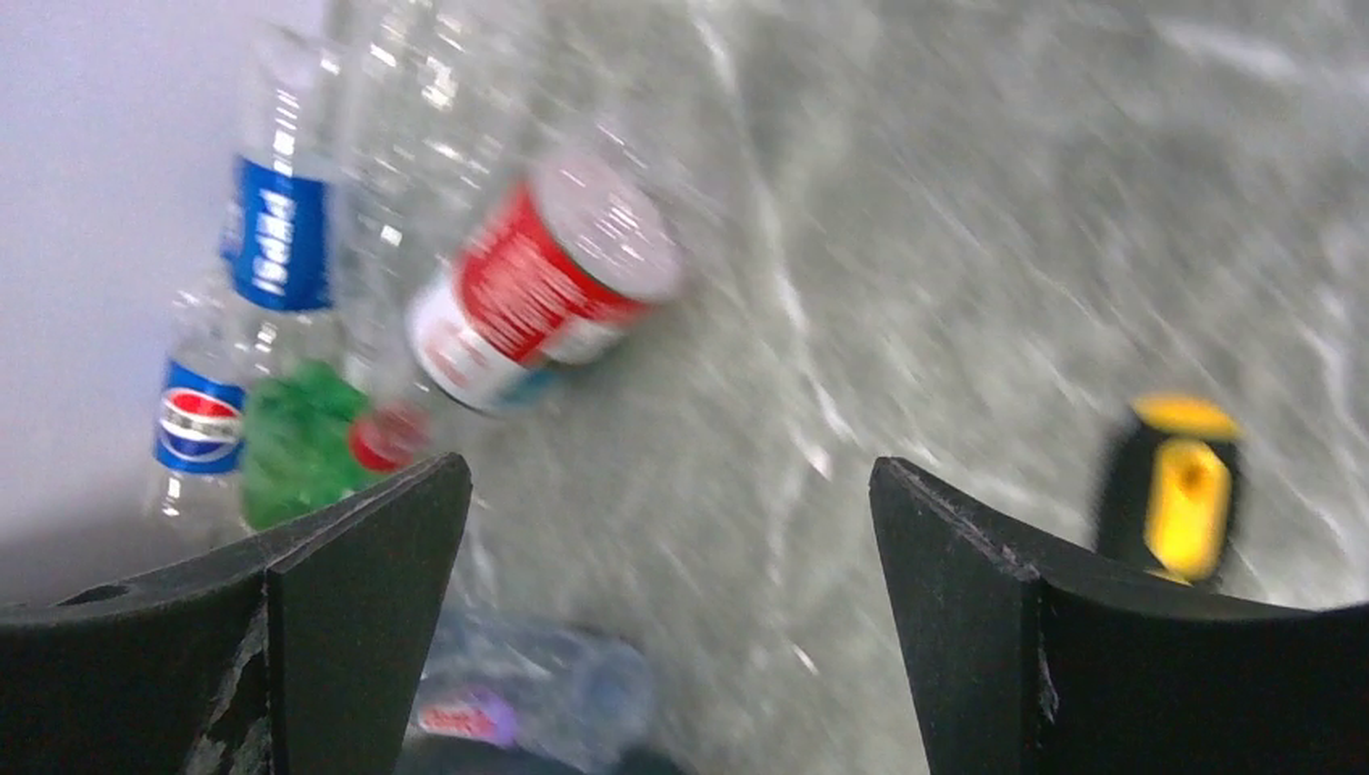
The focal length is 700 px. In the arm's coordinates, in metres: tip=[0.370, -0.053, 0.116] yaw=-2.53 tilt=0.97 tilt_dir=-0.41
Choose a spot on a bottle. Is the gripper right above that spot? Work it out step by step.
Bottle: at (540, 687)
Where the gripper would land: (874, 419)
Offset right in the image ~ -0.142 m
Offset up in the image ~ -0.128 m
Image right, in the arm's axes = (cos(yaw), sin(yaw)) = (cos(-2.53), sin(-2.53)) = (-0.819, -0.574)
Image up, in the arm's axes = (-sin(yaw), cos(yaw)) = (0.574, -0.819)
Move = offset right * image right + offset up * image up = -0.142 * (-0.819, -0.574) + (-0.128) * (0.574, -0.819) = (0.043, 0.186) m
Goal = tip + move = (0.370, -0.053) + (0.043, 0.186) = (0.413, 0.133) m
Distance to move = sqrt(0.043**2 + 0.186**2) = 0.191 m
Lined up (within 0.02 m)? 0.191 >= 0.02, so no
